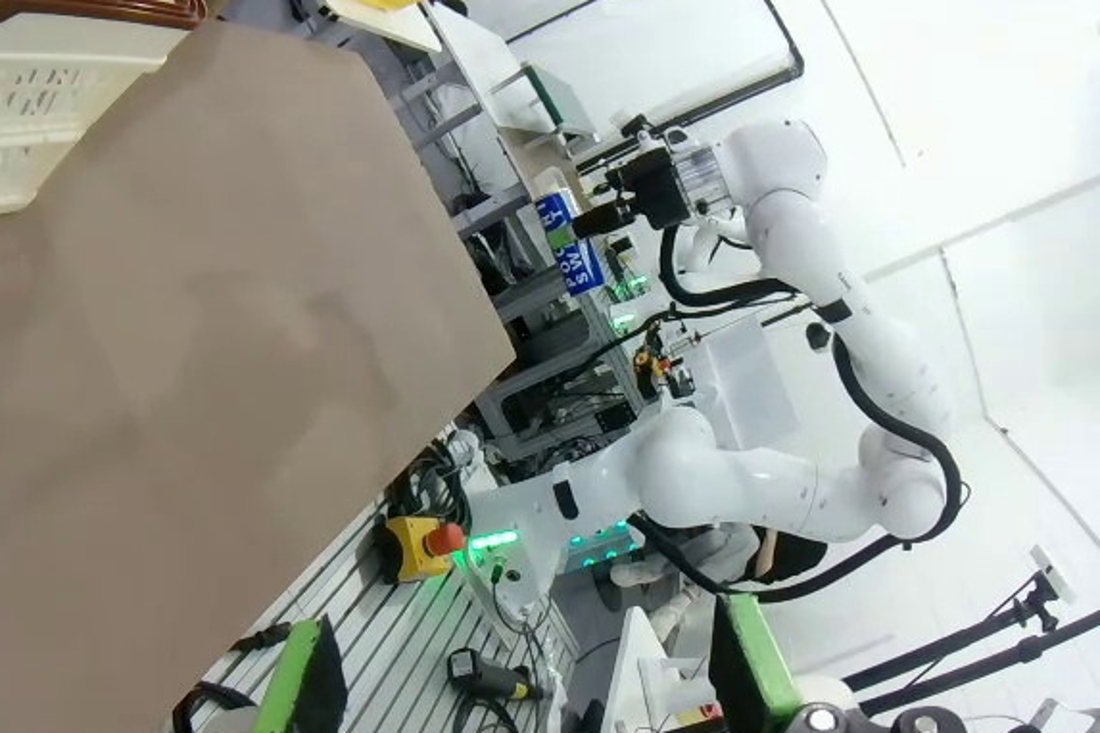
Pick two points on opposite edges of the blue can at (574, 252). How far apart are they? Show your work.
Actual size ~ 12.9 cm
Edge pixels: (551, 193), (588, 288)
Size in the image = sqrt((588 - 551)**2 + (288 - 193)**2) = 102 px
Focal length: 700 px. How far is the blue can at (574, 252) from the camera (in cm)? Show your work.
Distance from the camera = focal length * actual size / size in the image = 700 * 12.9 / 102 = 88.5 cm
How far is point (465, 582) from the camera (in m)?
1.022
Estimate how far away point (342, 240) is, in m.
0.793
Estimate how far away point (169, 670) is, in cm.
40.6
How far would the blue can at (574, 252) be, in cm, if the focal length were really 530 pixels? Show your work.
Distance from the camera = focal length * actual size / size in the image = 530 * 12.9 / 102 = 67.0 cm
